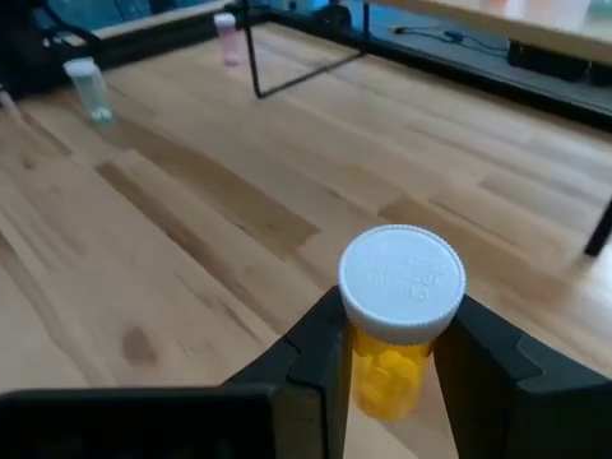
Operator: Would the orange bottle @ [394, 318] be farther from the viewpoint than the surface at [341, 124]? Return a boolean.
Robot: False
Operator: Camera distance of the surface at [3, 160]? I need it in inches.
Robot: 17.4
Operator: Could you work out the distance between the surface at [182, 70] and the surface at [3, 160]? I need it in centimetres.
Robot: 24.7
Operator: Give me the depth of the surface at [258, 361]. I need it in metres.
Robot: 0.068
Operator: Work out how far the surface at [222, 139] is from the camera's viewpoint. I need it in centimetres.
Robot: 44.9
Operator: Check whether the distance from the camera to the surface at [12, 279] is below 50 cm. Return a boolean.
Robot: True
